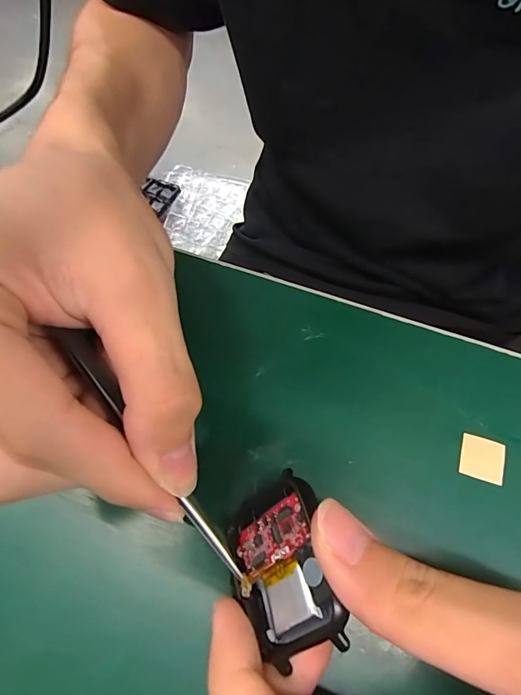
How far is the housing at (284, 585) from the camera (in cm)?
12.0
